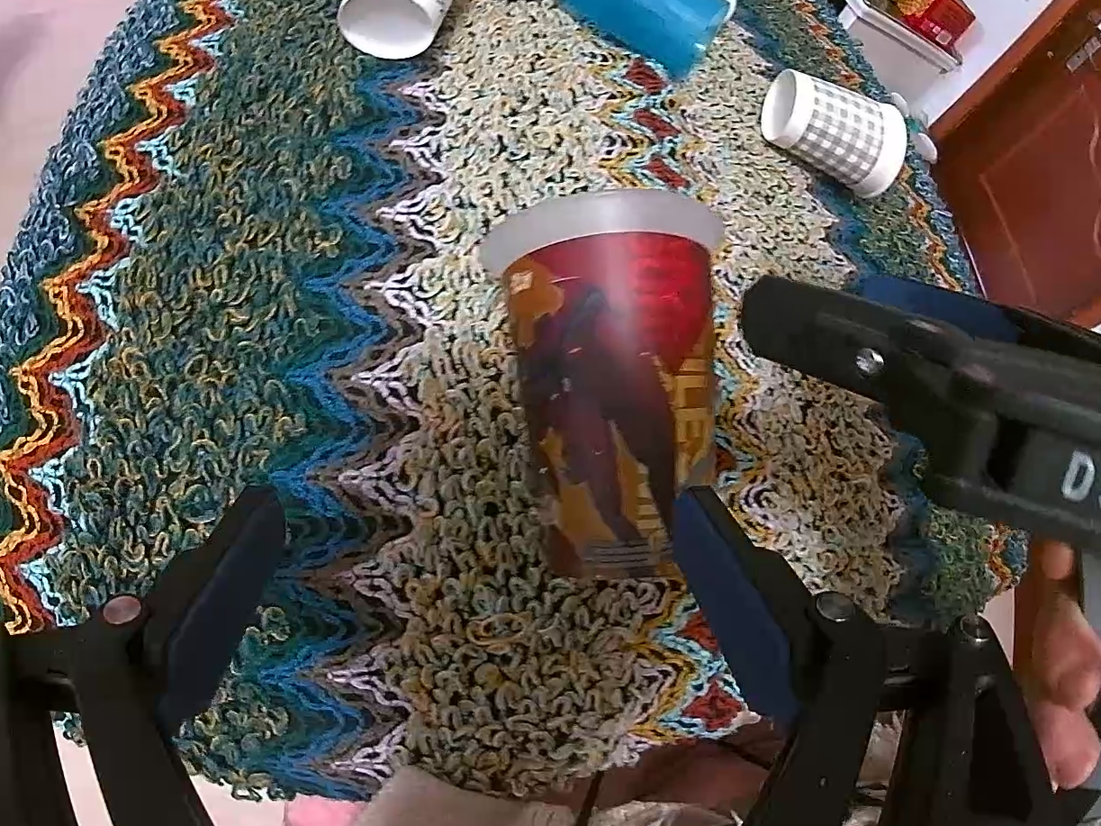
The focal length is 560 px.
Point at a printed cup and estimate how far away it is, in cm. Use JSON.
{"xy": [608, 285], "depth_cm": 15.5}
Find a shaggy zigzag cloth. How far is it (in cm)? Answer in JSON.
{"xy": [243, 285], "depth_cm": 21.0}
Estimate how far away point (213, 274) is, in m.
0.208
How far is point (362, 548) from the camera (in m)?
0.183
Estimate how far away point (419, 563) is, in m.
0.183
